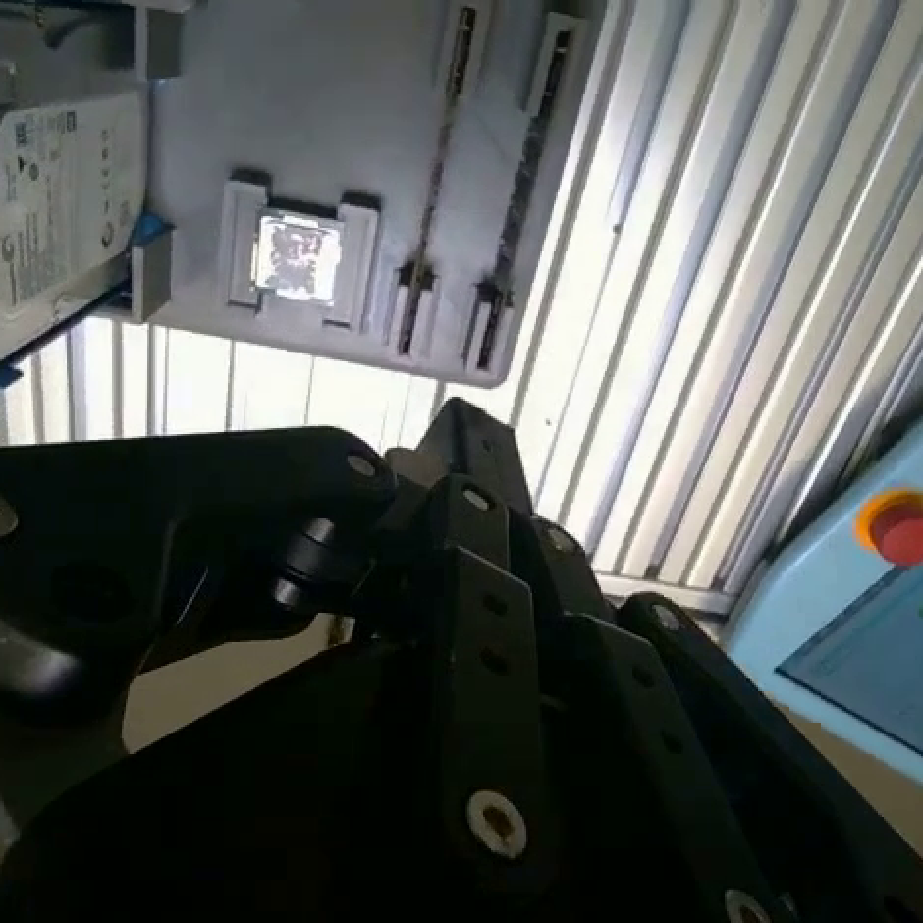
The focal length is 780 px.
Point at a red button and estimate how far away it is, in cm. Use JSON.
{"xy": [908, 535], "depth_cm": 36.3}
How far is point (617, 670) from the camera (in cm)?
8.9
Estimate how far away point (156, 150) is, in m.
0.320
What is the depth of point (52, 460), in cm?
8.2
